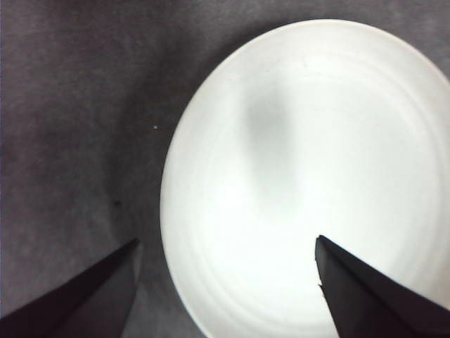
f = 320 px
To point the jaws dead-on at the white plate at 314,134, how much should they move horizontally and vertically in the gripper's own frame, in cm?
Move 5.3 cm to the right and 2.0 cm up.

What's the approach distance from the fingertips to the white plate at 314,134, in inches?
About 3.7 in.

